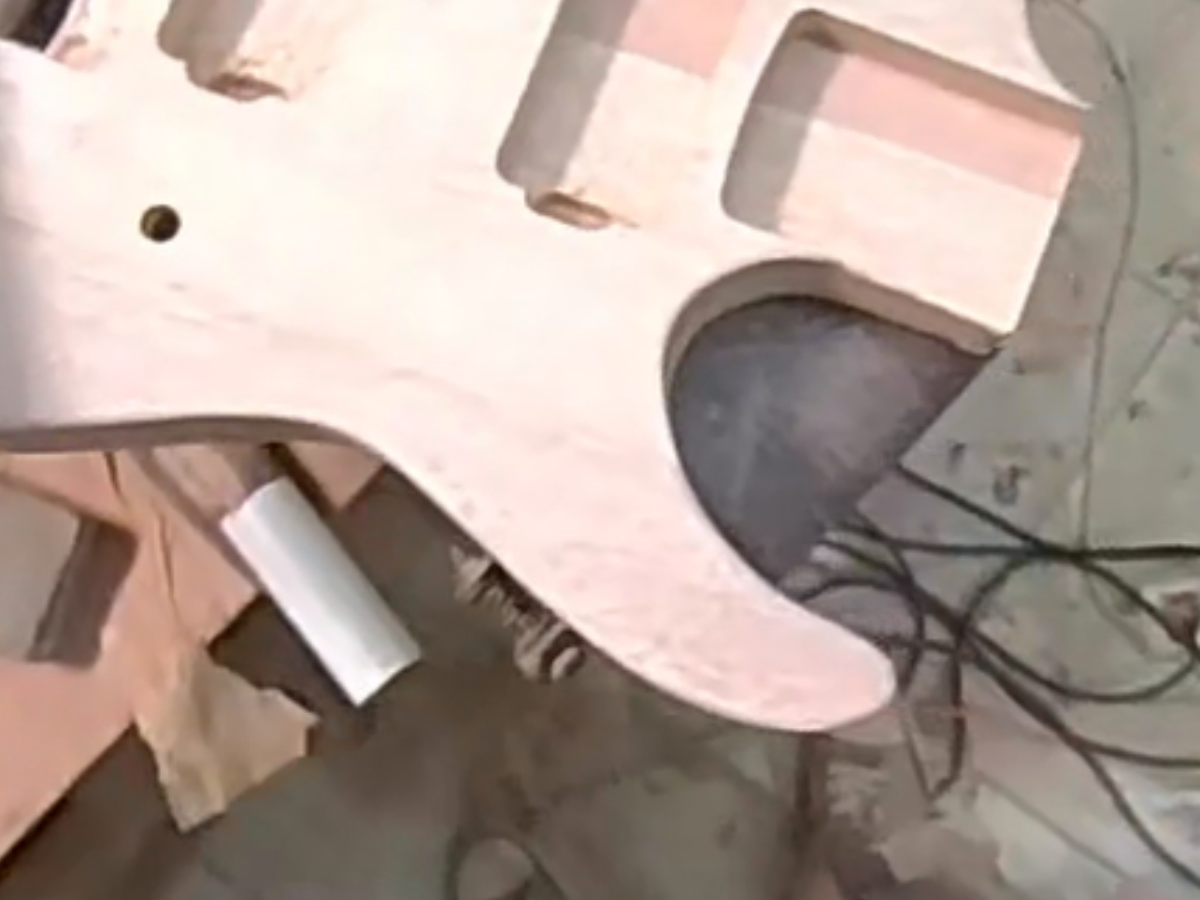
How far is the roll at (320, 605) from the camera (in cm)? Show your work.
Edge pixels: (247, 495), (393, 685)
Actual size ≈ 9.6 cm
Size in the image = √((393 - 247)² + (685 - 495)²) = 240 px
Focal length ≈ 1790 px
Distance from the camera = focal length × actual size / size in the image = 1790 × 9.6 / 240 = 71.6 cm
